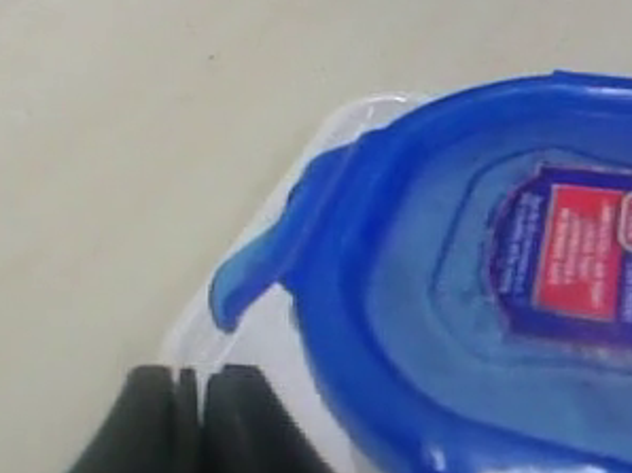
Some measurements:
The camera depth at point (x=162, y=158) is 458 millimeters.
Measured from the camera, point (x=200, y=242) is 413 millimeters away.
The estimated distance from point (x=323, y=60) to point (x=200, y=242) is 138 millimeters.
The camera depth at point (x=49, y=22) is 560 millimeters.
The depth of point (x=247, y=395) is 111 millimeters.
